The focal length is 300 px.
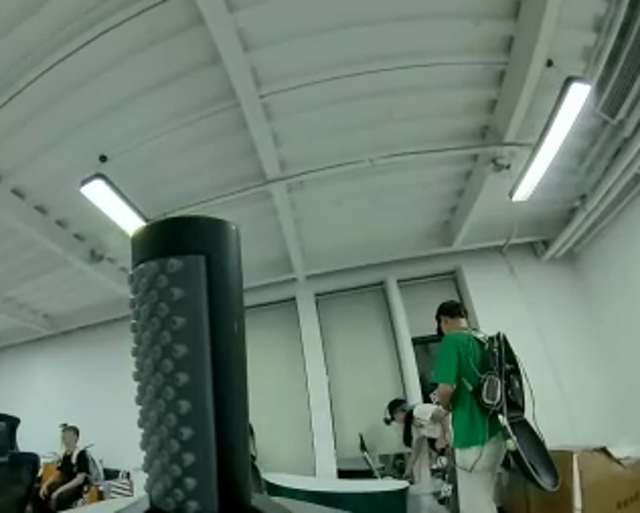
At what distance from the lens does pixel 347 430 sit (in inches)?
116.77

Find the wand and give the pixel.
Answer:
[181, 380]

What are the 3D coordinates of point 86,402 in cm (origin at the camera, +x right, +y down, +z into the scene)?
(-306.1, 185.6, 292.3)

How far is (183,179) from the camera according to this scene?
225.8 centimetres

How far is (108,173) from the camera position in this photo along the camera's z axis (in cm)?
194.9

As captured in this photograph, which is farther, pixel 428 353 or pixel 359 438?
pixel 428 353

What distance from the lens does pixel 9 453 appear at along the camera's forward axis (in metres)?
0.508

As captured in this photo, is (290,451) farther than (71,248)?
Yes

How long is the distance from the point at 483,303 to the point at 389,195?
159.1 cm

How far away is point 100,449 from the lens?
2621mm

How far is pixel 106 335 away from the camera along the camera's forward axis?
3426mm

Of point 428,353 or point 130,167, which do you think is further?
point 428,353

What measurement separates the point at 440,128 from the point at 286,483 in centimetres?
300.4

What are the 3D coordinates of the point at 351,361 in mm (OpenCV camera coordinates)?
(383, 1122, 3330)

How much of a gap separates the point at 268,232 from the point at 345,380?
1761 mm

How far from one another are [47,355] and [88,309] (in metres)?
1.204

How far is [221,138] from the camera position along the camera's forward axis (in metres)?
2.079

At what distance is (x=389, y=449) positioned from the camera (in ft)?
9.419
